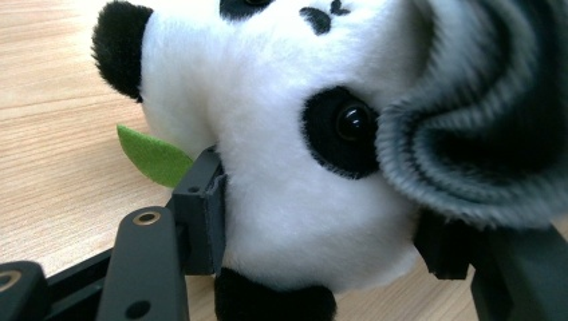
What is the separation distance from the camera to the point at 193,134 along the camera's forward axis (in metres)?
0.098

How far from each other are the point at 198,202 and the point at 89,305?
31 millimetres

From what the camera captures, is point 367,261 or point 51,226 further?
point 51,226

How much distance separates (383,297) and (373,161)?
0.105 metres

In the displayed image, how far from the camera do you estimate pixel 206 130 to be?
0.092m

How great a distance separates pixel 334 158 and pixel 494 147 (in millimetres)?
39

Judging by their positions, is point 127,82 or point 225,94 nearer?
point 225,94

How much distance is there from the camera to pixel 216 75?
91 millimetres

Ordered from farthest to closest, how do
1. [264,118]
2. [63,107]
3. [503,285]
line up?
1. [63,107]
2. [264,118]
3. [503,285]

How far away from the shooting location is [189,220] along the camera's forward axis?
0.075 meters

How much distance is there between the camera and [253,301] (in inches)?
3.35

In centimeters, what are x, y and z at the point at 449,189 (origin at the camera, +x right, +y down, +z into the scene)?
(4.2, 0.8, 7.4)

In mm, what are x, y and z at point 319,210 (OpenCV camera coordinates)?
(11, 15, 86)

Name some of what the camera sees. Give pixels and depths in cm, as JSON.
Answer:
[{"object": "green felt leaf", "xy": [157, 157], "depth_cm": 11.5}]

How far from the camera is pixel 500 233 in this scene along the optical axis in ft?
0.201

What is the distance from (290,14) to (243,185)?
0.160 ft

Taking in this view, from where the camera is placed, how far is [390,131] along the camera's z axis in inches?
2.84

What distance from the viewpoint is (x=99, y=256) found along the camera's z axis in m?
0.069
